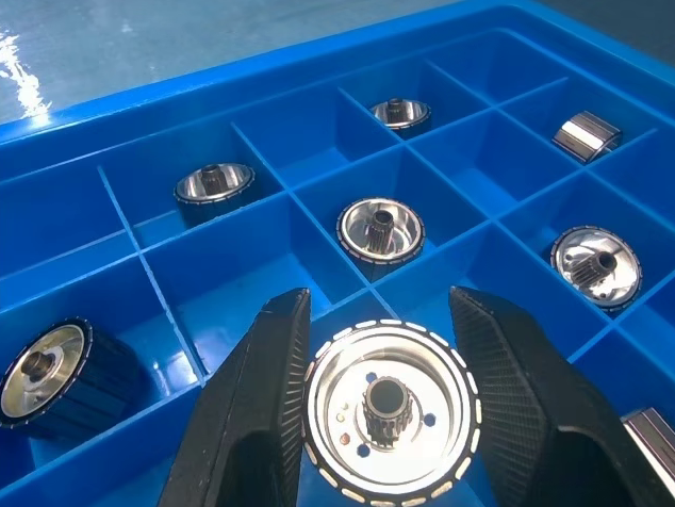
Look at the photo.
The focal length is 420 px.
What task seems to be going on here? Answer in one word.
Picking
which one closer to camera, the spot at pixel (616, 115) or the metal roller near (384, 423)?
The metal roller near (384, 423) is closer to the camera.
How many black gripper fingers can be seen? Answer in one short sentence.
There are two black gripper fingers.
Between the metal roller near (384, 423) and the spot at pixel (65, 371), how far is it? No need to be exact.
About 10cm apart.
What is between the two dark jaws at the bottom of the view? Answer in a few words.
A round metal part
From where this photo was taken, how far away is the spot at pixel (190, 277)? No need to be exact.
Looks like 16cm.
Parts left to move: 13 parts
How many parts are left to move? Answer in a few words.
13 parts
